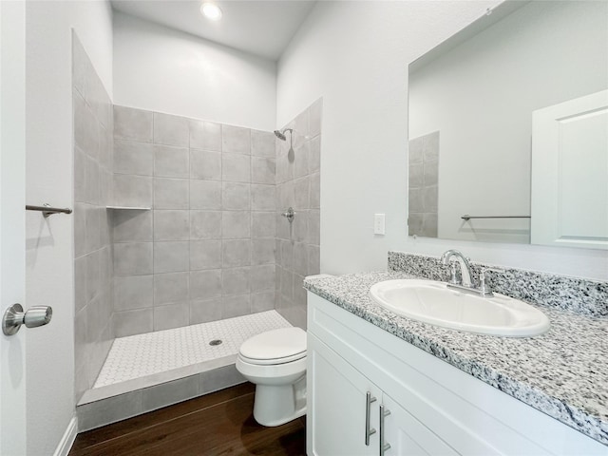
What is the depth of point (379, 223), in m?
1.392
